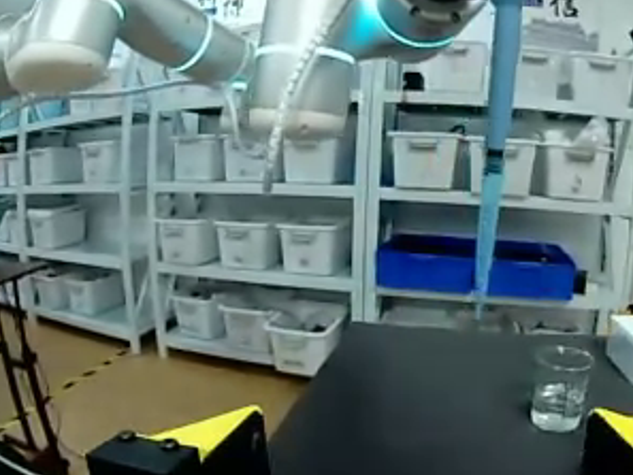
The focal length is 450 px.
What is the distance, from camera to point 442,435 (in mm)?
432

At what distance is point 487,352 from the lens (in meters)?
0.641

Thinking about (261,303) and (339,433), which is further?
(261,303)

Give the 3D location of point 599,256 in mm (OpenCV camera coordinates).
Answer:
(1504, 94, 2062)

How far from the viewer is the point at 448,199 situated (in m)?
1.774

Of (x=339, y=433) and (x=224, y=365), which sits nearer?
(x=339, y=433)

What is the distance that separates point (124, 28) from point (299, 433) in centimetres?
54.3

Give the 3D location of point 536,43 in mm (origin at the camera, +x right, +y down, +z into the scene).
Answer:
(1119, -1073, 2050)

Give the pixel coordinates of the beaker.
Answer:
(559,386)

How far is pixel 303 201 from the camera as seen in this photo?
2.531m

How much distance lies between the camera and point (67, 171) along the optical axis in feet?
8.914

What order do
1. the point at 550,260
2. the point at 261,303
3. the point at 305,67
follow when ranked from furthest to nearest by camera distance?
the point at 261,303 > the point at 550,260 > the point at 305,67

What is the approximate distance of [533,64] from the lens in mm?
1634

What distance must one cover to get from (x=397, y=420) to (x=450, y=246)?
6.074ft

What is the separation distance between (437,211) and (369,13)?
2.044m

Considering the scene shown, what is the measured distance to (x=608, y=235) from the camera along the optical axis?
1.963 m

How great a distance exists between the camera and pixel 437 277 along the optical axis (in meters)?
1.820

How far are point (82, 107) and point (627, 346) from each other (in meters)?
2.937
